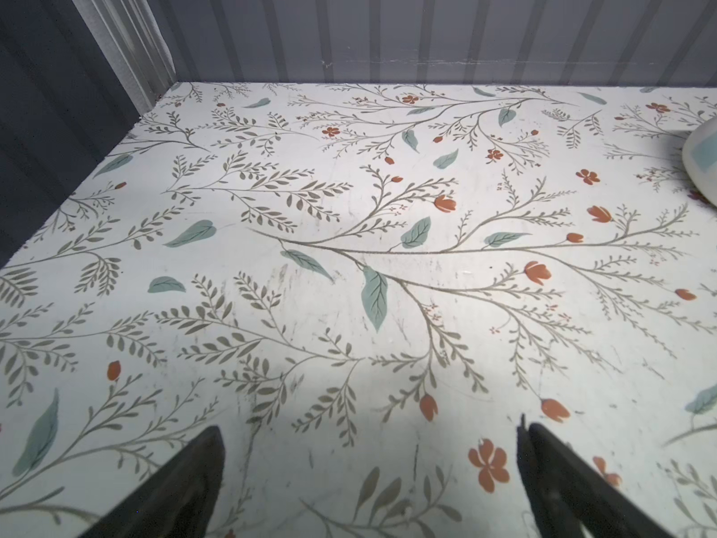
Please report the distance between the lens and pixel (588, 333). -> That's 15.3 centimeters.
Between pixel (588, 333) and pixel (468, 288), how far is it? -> It comes to 6.4 centimeters.
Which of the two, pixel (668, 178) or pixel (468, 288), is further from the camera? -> Pixel (668, 178) is further.
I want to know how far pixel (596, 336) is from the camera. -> 15.2 centimeters from the camera.
